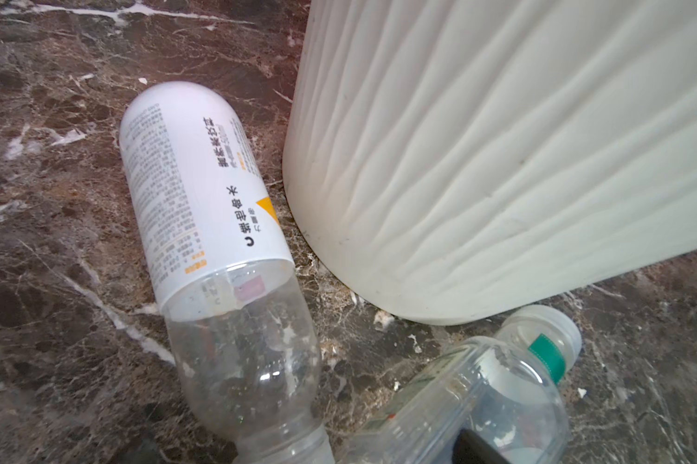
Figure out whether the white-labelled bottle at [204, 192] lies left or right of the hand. left
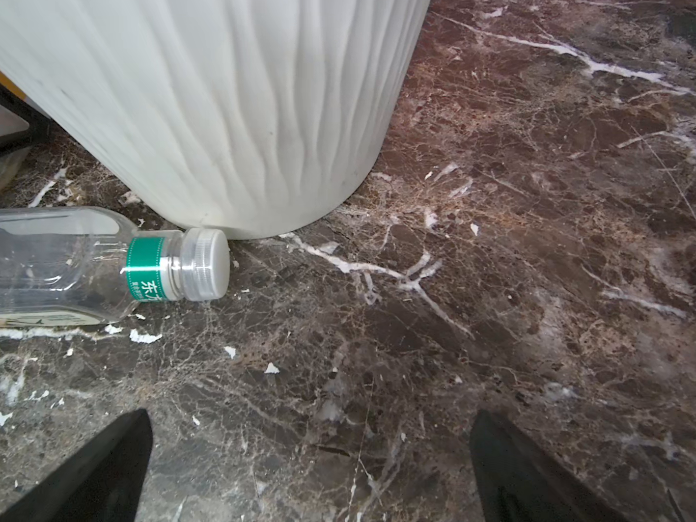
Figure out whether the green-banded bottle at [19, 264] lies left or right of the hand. left
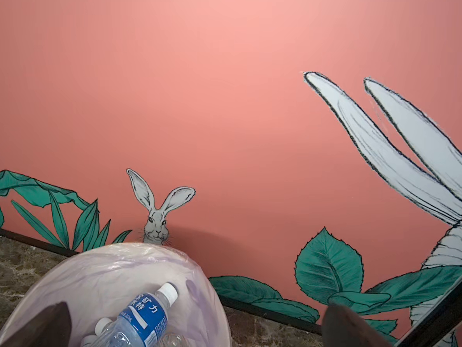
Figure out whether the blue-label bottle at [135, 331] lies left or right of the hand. left
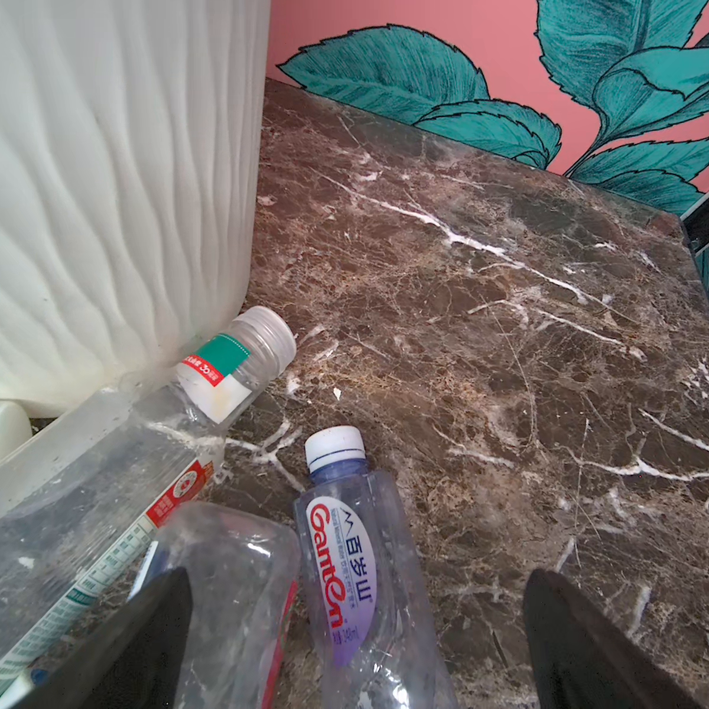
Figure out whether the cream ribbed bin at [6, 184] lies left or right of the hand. left
